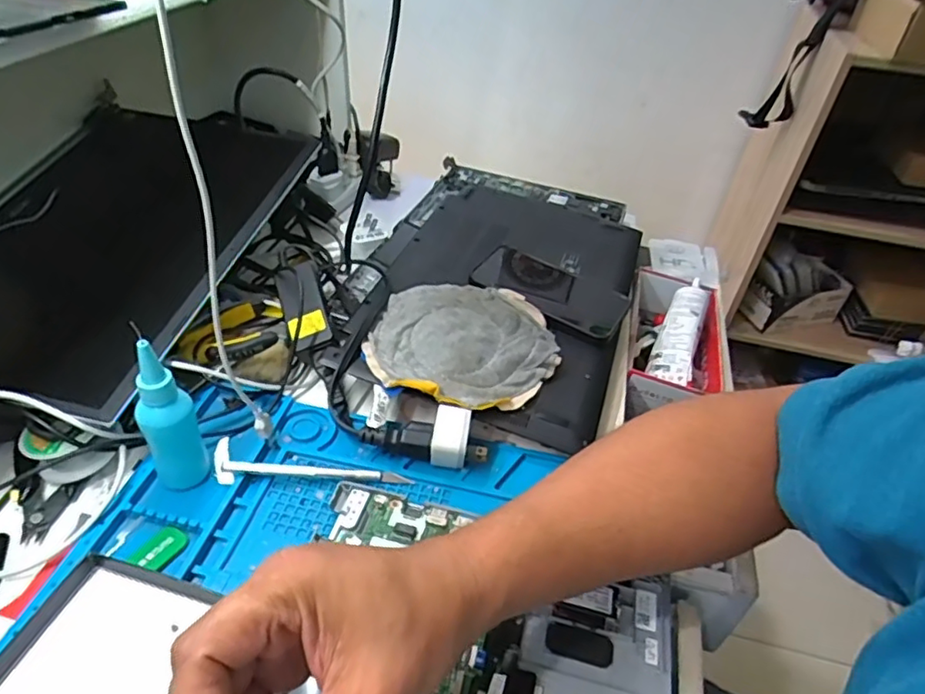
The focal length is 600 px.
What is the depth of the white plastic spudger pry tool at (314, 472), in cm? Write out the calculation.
Edge pixels: (216, 479), (410, 479)
True span across the view ≈ 14.3 cm
Span in the image = 410 - 216 = 194 px
Depth = focal length × true span / span in the image = 600 × 14.3 / 194 = 44.2 cm
